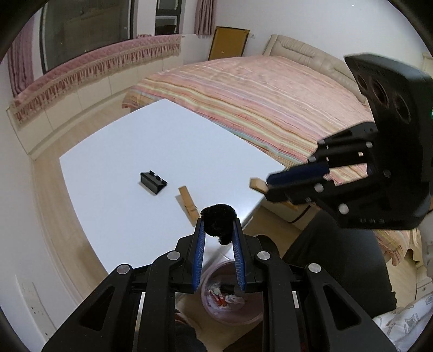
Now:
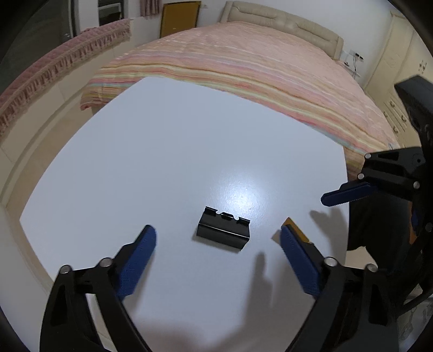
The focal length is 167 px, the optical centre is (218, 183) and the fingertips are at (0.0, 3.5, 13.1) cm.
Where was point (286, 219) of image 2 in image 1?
[182, 186]
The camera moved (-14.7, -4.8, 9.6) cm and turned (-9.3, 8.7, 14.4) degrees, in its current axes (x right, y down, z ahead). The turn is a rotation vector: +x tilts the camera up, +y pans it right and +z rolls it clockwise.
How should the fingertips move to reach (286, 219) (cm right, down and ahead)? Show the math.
Same point in image 1: (182, 186)
Lens distortion: small
Corrected for the turn = (182, 186) rotated by (9.3, -8.7, -14.4) degrees = (153, 171)
Parallax in x = 153 - 286 = -133 px
Pixels from centre = 153 - 218 = -65 px
Depth = (focal length * move right - pixels from centre * move ahead) / parallax = (167 * (-14.7) - (-65) * 9.6) / (-133) = (-2454.9 - (-624)) / (-133) = -1830.9 / (-133) = 13.8 cm
Right of the camera: about 6.1 cm
Down from the camera: about 3.2 cm
Offset = (right, down, depth) - fingertips = (6.1, 3.2, 13.8) - (0.0, 3.5, 13.1) = (6.1, -0.3, 0.7) cm
Would the fingertips close on that exact spot? no
